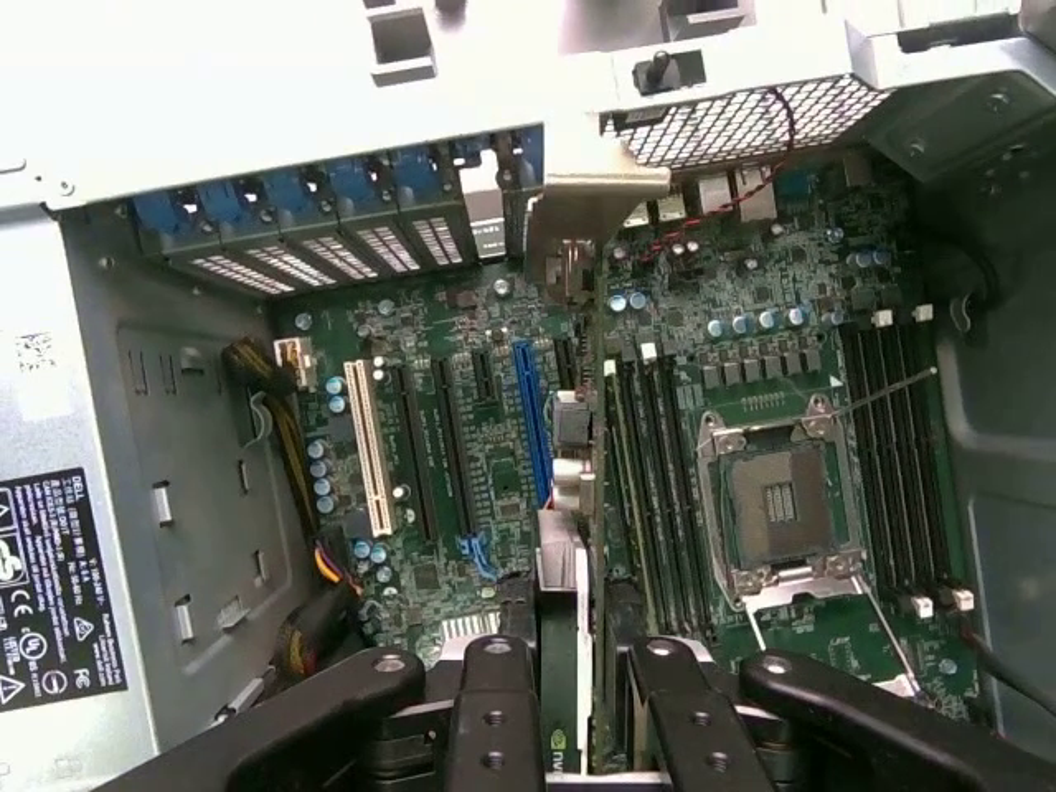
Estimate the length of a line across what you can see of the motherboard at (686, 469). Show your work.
Actual size ≈ 31.9 cm
Opposite edges: (321, 523), (944, 432)
Size in the image = √((944 − 321)² + (523 − 432)²) = 630 px
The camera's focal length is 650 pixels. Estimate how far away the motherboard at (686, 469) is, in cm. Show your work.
Depth = focal length × actual size ÷ size in the image = 650 × 31.9 ÷ 630 = 32.9 cm
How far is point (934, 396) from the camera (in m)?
0.328
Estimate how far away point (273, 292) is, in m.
0.306
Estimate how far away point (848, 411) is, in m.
0.312
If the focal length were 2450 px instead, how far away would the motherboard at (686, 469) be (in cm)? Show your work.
Depth = focal length × actual size ÷ size in the image = 2450 × 31.9 ÷ 630 = 124.1 cm
